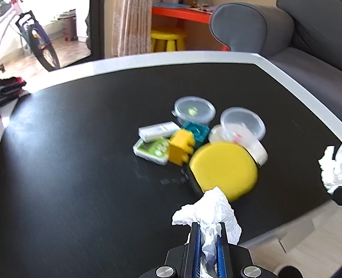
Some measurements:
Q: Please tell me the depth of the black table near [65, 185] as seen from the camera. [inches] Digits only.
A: 9.6
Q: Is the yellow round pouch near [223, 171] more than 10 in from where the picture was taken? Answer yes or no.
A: no
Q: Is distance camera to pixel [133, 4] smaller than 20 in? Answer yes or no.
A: no
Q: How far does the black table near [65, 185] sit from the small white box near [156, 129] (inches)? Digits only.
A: 5.6
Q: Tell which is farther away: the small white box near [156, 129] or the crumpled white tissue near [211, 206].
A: small white box
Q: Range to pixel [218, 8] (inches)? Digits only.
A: 26.6
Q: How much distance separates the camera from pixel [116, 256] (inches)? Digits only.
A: 7.1
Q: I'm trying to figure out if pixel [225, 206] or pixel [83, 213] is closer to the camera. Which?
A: pixel [225, 206]
